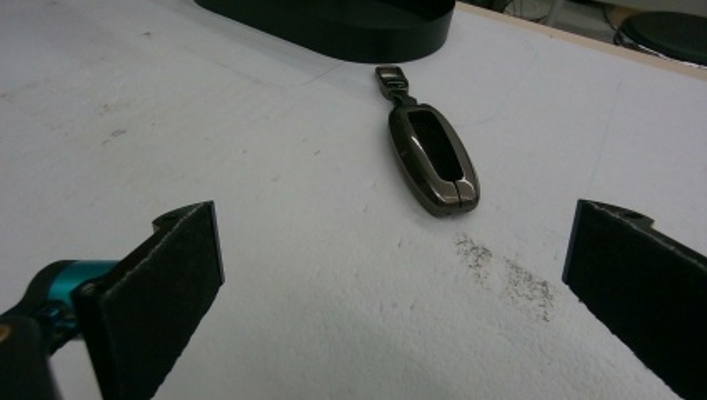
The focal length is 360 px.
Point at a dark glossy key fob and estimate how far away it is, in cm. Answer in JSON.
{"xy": [431, 152], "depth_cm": 20.1}
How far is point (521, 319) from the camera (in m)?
0.154
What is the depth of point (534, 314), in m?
0.156
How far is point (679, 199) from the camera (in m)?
0.208
